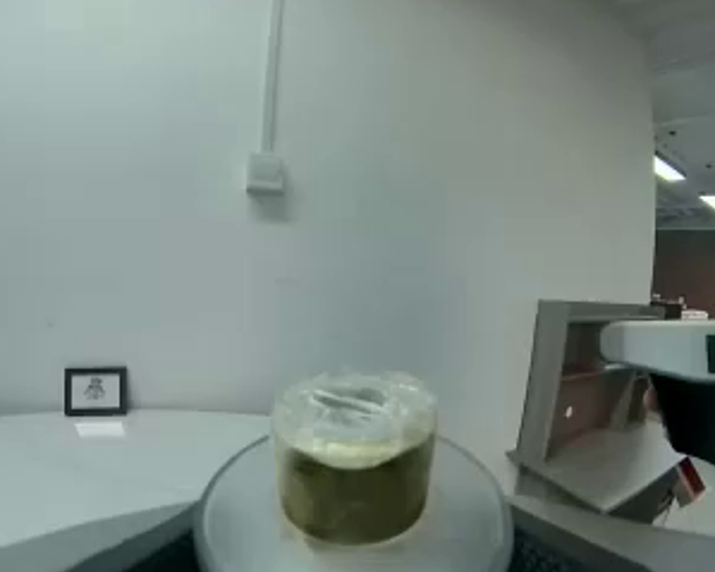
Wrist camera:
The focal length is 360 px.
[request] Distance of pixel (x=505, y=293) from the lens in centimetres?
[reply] It's 122.3 cm away.
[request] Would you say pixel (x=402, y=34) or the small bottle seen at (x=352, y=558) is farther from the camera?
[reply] Pixel (x=402, y=34) is the more distant one.
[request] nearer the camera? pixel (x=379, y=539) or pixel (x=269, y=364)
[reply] Pixel (x=379, y=539) is closer to the camera.
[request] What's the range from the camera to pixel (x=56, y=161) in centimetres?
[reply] It's 68.7 cm away.
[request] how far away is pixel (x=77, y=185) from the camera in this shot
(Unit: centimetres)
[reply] Its depth is about 71.2 cm.
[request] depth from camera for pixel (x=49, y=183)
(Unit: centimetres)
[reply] Around 68.4 cm.
